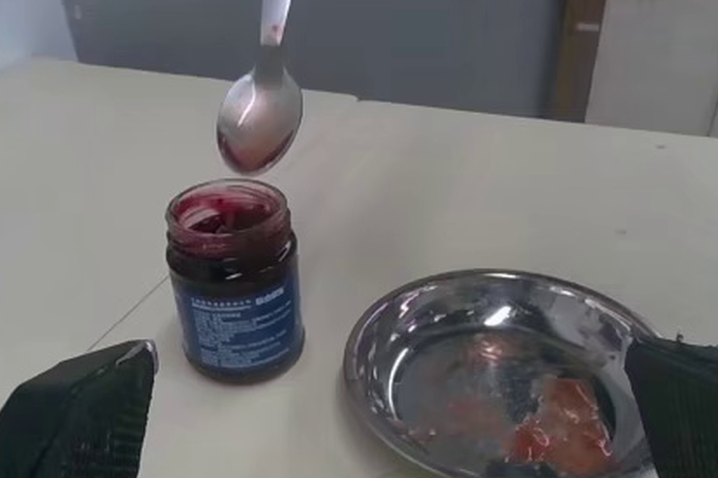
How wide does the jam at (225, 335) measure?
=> 5.1 cm or so.
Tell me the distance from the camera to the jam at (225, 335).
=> About 29.1 cm.
